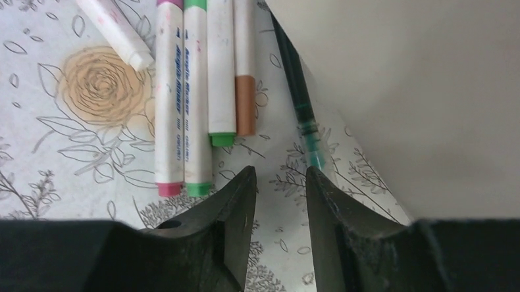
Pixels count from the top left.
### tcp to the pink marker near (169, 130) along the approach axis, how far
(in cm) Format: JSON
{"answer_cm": 0.6}

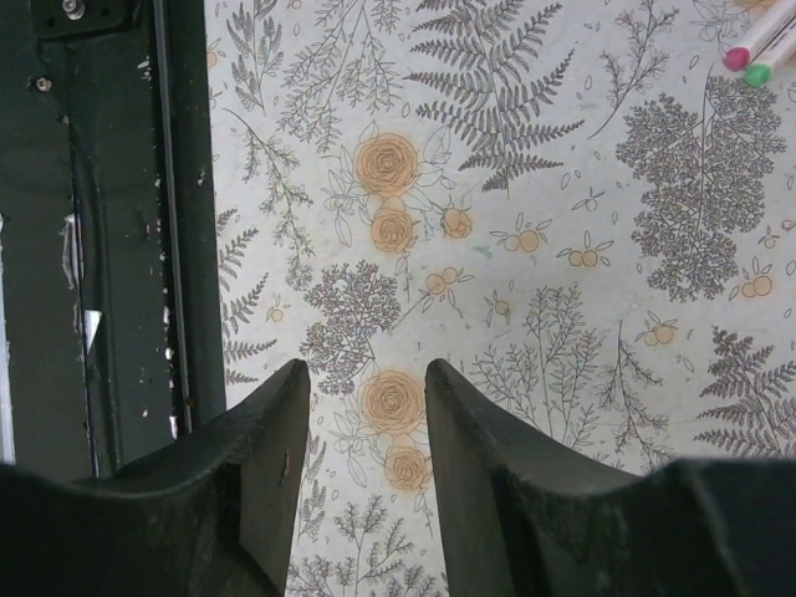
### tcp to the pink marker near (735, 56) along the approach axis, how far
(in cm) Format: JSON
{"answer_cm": 21.5}

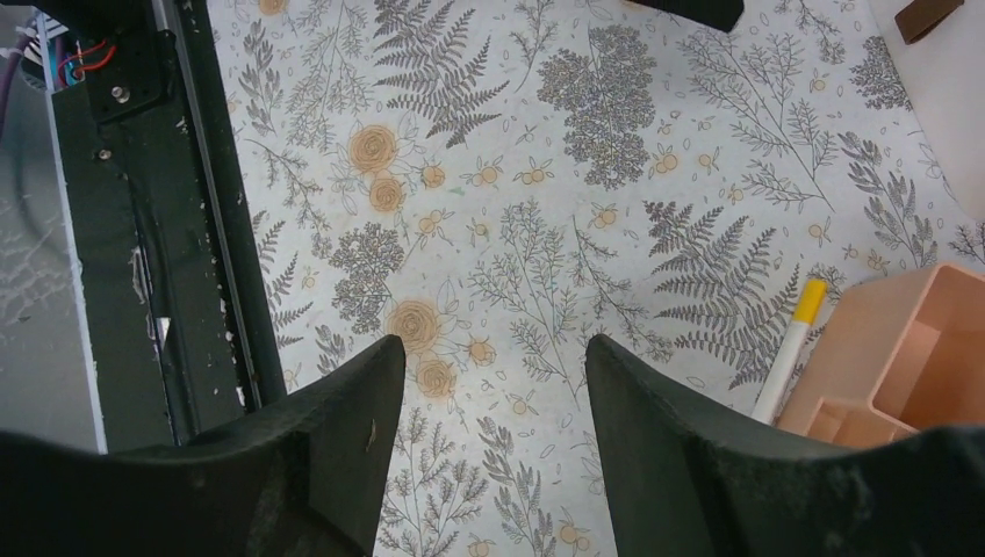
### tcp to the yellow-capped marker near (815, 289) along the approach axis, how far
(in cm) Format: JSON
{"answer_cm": 12.6}

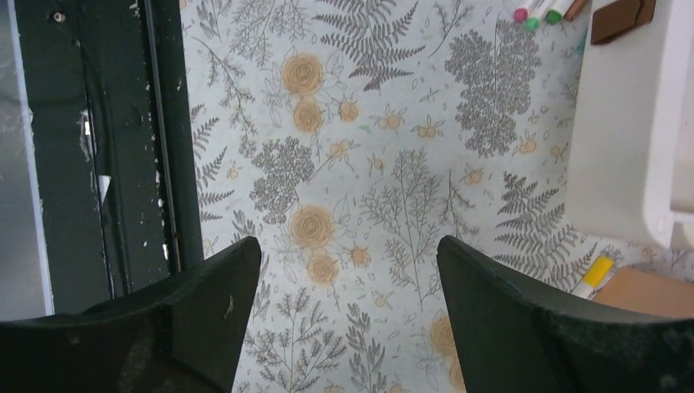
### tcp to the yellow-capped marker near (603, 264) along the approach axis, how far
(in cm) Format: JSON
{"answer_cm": 8.3}

